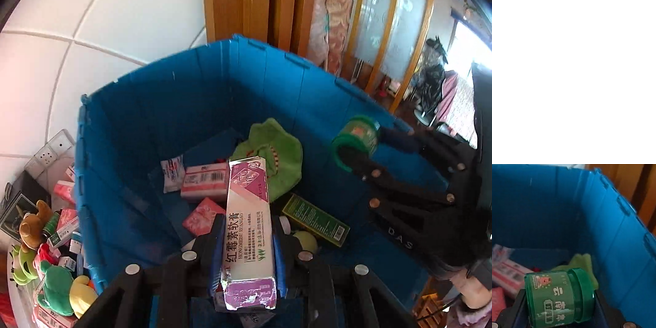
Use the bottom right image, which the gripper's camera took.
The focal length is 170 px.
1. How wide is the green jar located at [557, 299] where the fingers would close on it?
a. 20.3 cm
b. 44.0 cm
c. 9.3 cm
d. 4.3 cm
d
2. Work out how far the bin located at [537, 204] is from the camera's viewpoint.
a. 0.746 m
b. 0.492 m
b
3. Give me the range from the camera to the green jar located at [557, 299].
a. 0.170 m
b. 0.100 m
b
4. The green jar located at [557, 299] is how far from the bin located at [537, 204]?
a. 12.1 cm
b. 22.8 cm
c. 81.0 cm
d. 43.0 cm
d
